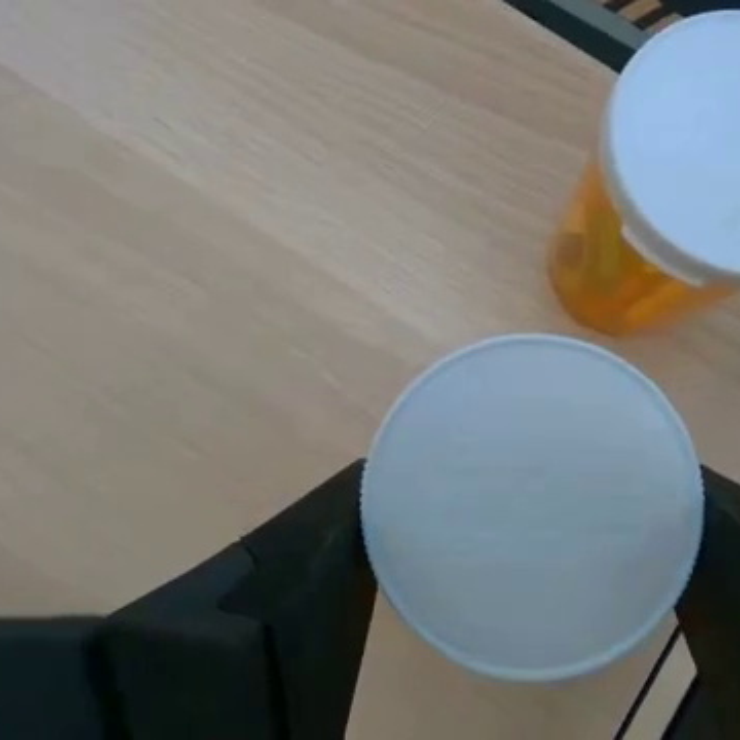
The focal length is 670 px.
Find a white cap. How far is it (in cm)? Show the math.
Location: (531, 500)
Endpoints: (532, 336), (532, 679)
Size in the image = 679 − 336 = 343 px
Actual size ≈ 4.6 cm
Distance = focal length × actual size / size in the image = 670 × 4.6 / 343 = 9.0 cm
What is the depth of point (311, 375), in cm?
16.1
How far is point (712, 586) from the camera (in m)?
0.085
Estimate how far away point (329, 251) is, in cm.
16.5
